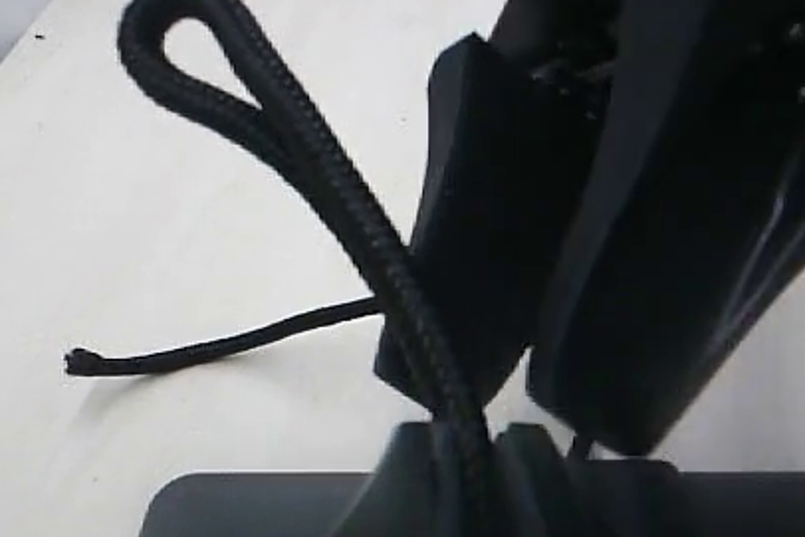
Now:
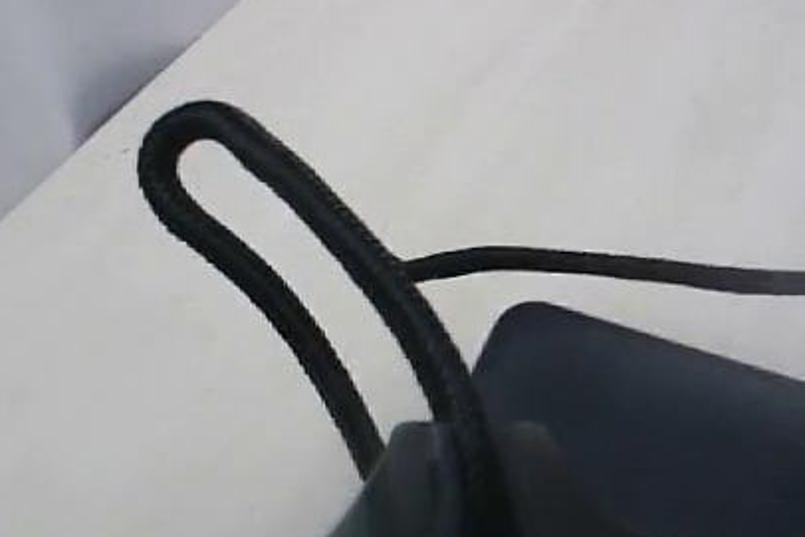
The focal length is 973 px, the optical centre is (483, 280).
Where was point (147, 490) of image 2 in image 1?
out of view
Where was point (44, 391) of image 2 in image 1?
out of view
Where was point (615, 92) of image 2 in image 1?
[266, 233]
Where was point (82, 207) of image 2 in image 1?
out of view
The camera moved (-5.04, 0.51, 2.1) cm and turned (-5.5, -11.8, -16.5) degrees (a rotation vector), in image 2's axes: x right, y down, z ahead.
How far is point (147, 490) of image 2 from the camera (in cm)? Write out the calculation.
Match in image 1: out of view, so can't triangulate
Depth by eye ≈ 31.7 cm
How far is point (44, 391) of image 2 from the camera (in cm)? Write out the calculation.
Match in image 1: out of view, so can't triangulate
Depth by eye ≈ 34.7 cm
